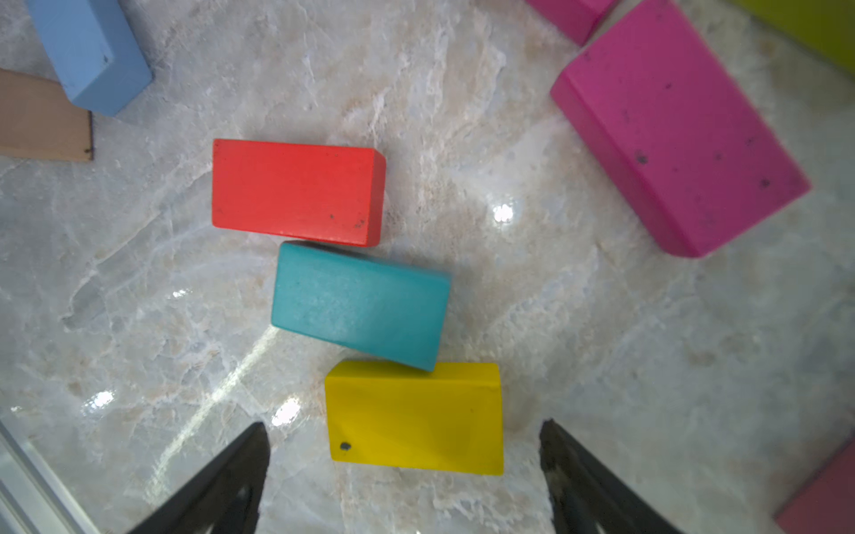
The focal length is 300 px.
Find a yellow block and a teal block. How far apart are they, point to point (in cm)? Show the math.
Yellow block: pixel (414, 418), depth ≈ 10.1 cm
Teal block: pixel (361, 305), depth ≈ 10.2 cm
Difference in the image plane ≈ 4.0 cm
Depth difference = 10.2 − 10.1 = 0.1 cm
Total distance = √(difference in the image plane² + depth difference²) = √(4.0² + 0.1²) = 4.0 cm
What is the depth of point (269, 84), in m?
0.116
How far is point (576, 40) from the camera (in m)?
0.092
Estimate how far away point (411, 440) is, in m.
0.102
